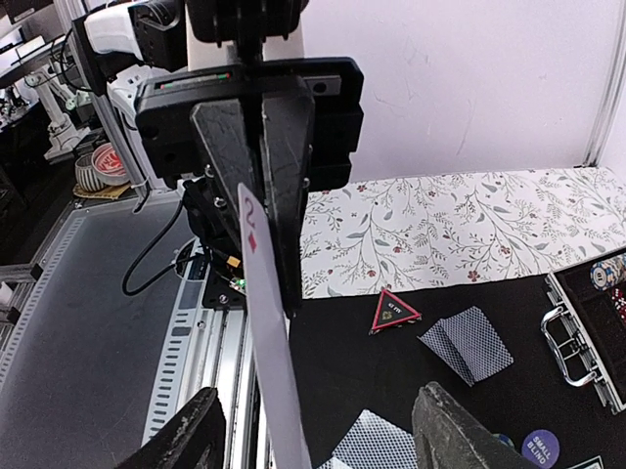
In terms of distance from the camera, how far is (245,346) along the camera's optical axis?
395mm

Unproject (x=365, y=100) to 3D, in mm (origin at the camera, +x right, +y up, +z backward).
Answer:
(89, 234, -552)

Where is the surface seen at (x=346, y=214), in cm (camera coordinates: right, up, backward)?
(5.1, 2.9, -53.5)

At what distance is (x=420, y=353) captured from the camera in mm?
351

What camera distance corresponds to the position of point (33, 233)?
204.9 cm

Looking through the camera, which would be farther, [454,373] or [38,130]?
[38,130]

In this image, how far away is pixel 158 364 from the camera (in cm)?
37.8

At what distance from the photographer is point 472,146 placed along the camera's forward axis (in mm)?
607

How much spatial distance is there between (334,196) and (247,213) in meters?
0.487

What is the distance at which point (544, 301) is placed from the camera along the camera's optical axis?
14.35 inches

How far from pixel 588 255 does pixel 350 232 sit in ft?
1.277

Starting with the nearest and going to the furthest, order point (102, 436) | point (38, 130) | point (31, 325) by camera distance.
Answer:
point (102, 436) < point (31, 325) < point (38, 130)

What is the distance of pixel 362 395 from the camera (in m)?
0.327

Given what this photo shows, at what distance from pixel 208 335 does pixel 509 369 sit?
37.0cm

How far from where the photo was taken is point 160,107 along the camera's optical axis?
11.0 centimetres

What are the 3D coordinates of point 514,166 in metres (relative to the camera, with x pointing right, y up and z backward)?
(0.437, 0.145, -0.633)

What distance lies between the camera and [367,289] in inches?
16.83

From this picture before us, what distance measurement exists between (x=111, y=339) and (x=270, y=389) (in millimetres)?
466

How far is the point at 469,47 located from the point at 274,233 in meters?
0.559

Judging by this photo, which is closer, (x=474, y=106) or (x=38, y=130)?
(x=474, y=106)

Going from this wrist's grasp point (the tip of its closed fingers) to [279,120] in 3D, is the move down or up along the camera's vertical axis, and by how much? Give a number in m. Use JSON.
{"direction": "up", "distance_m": 0.092}

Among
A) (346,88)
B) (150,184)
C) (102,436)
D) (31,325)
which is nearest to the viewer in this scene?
(346,88)

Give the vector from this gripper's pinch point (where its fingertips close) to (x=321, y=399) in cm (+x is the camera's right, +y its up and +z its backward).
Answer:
(0.5, -12.7, -23.6)

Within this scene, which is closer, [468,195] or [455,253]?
[455,253]

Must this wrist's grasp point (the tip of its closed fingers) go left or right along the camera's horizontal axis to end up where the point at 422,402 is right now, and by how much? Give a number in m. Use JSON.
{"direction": "right", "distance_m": 0.030}

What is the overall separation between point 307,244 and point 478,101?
16.31 inches

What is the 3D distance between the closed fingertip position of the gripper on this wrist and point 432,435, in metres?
0.036
